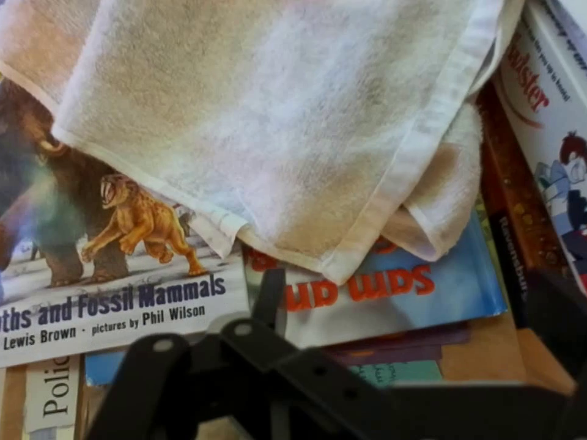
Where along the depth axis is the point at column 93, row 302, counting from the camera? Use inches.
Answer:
8.0
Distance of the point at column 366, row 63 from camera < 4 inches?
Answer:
No.
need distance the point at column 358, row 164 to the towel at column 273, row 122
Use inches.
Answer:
1.8
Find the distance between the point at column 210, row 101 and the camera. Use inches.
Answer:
8.8
